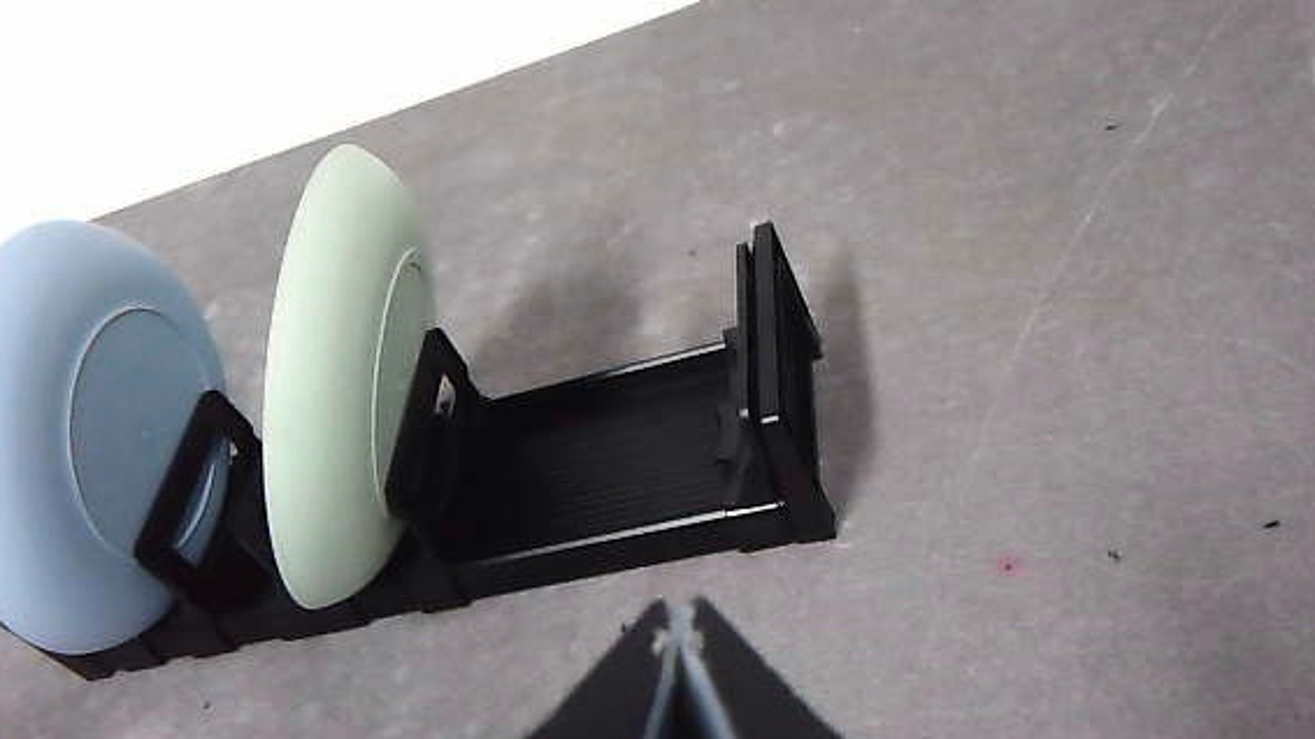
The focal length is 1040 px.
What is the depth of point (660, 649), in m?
0.112
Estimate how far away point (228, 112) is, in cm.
86.7
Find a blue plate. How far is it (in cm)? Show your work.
Pixel: (75, 356)
Edges: (16, 632), (115, 230)
Apparent size = √((115 − 16)² + (632 − 230)²) = 414 px
Physical size ≈ 18.1 cm
Depth = focal length × physical size ÷ apparent size = 1040 × 18.1 ÷ 414 = 45.5 cm
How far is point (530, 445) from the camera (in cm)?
53.2
